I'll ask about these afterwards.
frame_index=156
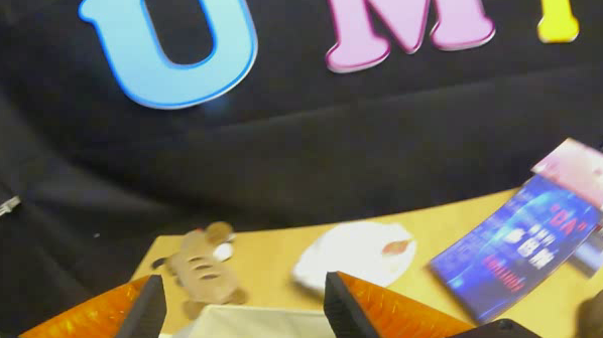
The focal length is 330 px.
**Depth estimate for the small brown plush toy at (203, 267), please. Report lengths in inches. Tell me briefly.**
It's roughly 22.3 inches from the lens.

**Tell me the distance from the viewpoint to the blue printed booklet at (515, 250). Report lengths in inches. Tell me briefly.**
16.8 inches from the camera.

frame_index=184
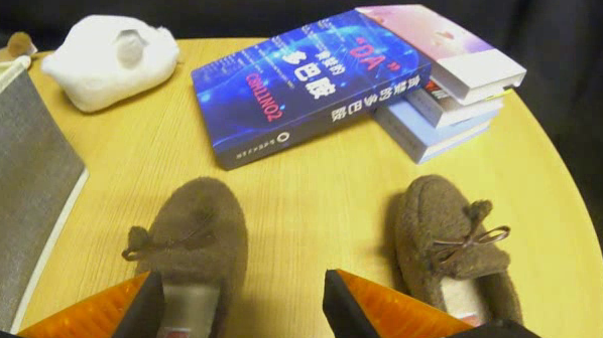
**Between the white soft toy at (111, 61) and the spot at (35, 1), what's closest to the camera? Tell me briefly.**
It's the white soft toy at (111, 61).

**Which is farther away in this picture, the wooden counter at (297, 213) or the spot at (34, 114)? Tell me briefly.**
Farther: the wooden counter at (297, 213)

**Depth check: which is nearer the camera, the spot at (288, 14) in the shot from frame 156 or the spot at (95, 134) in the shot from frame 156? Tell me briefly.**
It's the spot at (288, 14) in the shot from frame 156.

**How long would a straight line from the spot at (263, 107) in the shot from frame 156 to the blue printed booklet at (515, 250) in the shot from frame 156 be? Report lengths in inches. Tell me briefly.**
Best guess: 21.0 inches.

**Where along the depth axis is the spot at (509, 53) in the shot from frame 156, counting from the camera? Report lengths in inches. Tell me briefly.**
Looks like 22.4 inches.

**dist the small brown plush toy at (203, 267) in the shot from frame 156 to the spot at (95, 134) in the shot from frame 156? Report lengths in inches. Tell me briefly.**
Around 16.4 inches.

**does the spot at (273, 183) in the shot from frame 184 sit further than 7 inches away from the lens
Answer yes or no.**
yes

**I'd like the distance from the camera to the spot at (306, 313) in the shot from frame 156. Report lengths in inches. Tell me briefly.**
Roughly 13.2 inches.

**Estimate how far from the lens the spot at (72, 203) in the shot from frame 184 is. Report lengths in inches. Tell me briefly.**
Maybe 11.9 inches.

